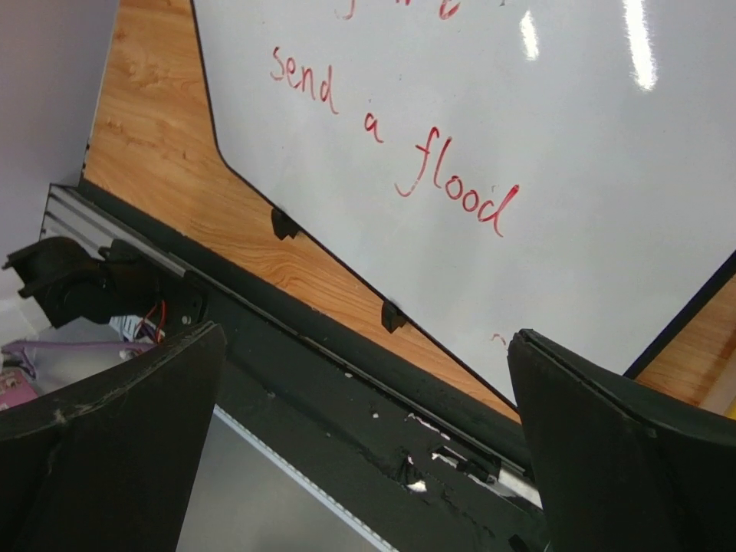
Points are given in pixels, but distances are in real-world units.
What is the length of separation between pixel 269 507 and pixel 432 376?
0.244 metres

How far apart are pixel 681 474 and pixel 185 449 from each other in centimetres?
10.2

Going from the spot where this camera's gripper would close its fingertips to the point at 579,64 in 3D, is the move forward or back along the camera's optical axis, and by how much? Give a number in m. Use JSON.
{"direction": "forward", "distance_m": 0.051}

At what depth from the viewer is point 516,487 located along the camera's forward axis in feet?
1.241

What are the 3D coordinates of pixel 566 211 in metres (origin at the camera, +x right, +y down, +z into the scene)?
(0.097, -0.031, 0.241)

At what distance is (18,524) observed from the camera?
0.065 meters

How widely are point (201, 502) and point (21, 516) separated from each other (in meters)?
0.583

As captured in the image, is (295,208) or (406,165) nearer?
(406,165)

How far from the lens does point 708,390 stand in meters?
0.310

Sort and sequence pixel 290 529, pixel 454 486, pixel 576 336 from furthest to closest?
pixel 290 529, pixel 454 486, pixel 576 336

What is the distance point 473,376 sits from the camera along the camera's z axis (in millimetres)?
371

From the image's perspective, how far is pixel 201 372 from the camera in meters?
0.129

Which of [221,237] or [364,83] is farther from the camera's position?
[221,237]

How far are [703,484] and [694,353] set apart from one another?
1.001 feet

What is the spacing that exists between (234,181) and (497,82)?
0.375 meters

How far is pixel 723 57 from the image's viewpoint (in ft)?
0.542

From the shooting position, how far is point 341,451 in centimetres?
46.4

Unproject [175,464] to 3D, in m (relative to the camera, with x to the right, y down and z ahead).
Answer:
(-0.044, 0.043, 0.112)

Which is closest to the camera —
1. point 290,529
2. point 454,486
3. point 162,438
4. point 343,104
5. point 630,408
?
point 630,408

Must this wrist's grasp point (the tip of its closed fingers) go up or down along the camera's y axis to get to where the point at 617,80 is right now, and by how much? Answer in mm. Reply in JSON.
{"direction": "up", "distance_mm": 94}

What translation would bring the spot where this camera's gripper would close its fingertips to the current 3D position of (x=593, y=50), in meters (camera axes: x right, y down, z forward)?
(0.091, -0.106, 0.045)

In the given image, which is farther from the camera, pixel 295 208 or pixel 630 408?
pixel 295 208

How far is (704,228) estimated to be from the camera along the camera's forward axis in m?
0.197

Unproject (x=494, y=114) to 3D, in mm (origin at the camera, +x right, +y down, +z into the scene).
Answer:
(62, -80, 244)

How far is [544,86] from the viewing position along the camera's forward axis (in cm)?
21.7

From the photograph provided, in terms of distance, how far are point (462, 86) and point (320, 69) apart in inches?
4.59

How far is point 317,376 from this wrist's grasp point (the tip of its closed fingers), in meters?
0.346
